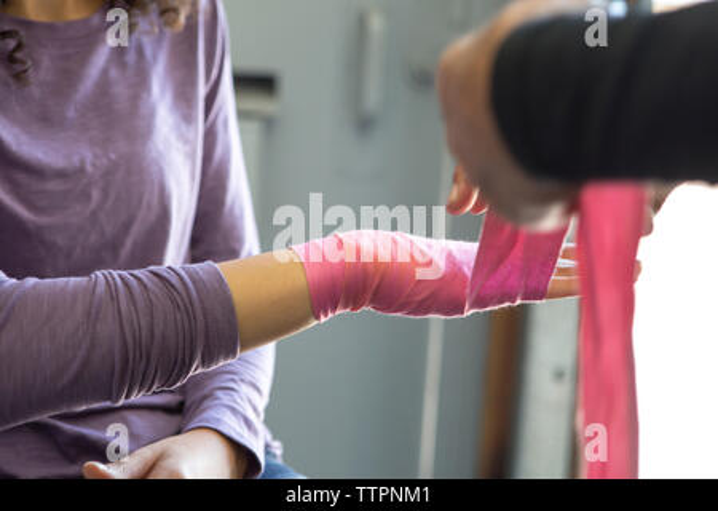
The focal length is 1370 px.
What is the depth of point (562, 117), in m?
0.741
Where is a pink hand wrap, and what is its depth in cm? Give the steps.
Position in the image: (423, 272)
Opposite edges: (308, 275), (554, 265)
Apparent size = √((554 - 308)² + (275 - 265)²) = 246 px
True size ≈ 18.5 cm
Depth = focal length · true size / apparent size = 1370 · 18.5 / 246 = 103.0 cm
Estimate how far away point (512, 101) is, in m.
0.753
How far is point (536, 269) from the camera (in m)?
1.009
